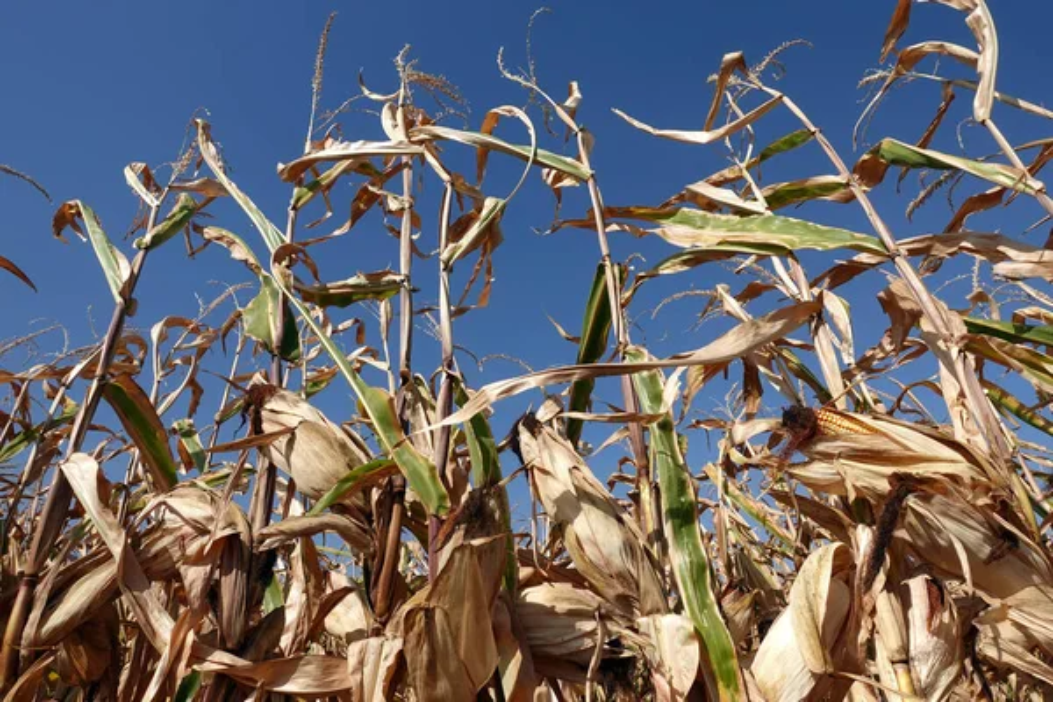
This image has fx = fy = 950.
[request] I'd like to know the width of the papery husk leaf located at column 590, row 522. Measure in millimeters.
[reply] Around 73 millimeters, I'd say.
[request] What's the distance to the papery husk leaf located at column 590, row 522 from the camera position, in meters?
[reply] Depth: 1.119 meters.
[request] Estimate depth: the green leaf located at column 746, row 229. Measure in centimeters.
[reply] Looks like 131.5 centimeters.
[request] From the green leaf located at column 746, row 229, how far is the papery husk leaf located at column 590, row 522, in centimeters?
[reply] 47.9 centimeters or so.
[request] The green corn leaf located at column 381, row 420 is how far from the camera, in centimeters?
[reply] 121.0 centimeters.
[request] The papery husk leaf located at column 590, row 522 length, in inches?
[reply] Roughly 10.8 inches at its longest.
